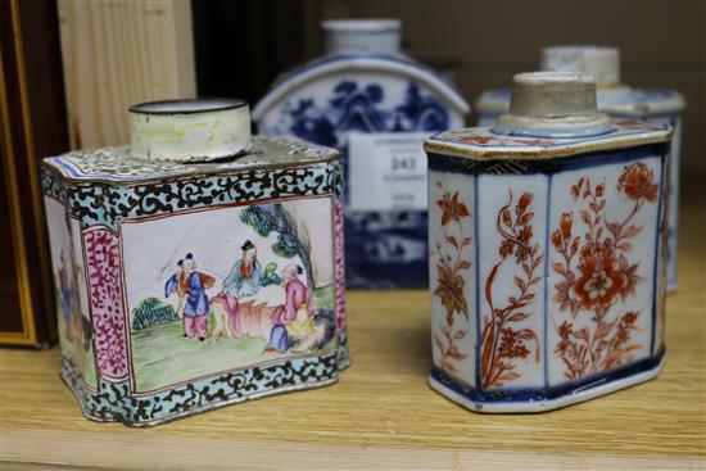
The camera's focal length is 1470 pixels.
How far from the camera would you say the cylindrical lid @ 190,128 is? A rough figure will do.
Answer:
In camera coordinates, the cylindrical lid @ 190,128 has a depth of 47 cm.
